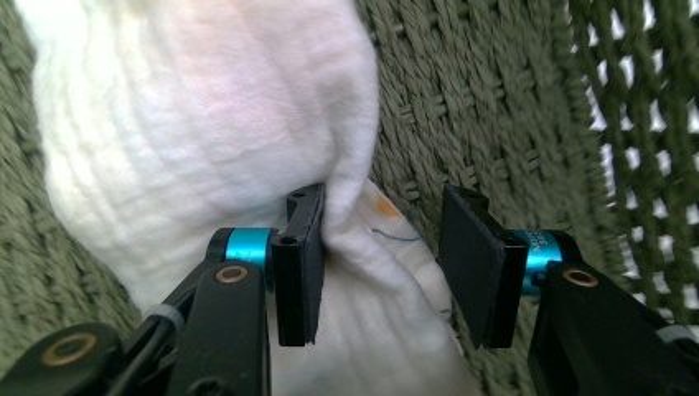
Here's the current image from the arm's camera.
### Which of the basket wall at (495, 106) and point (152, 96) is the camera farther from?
The basket wall at (495, 106)

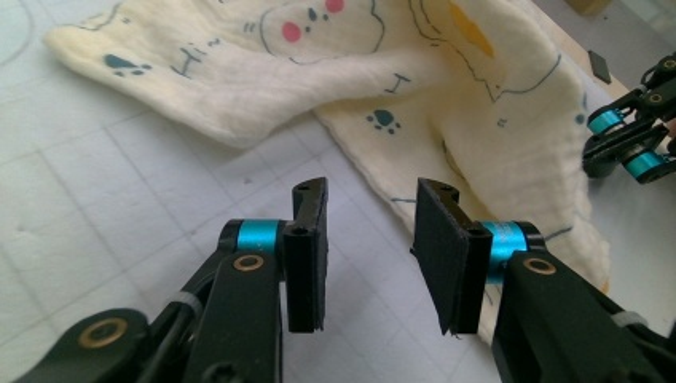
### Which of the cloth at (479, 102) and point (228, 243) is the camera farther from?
The cloth at (479, 102)

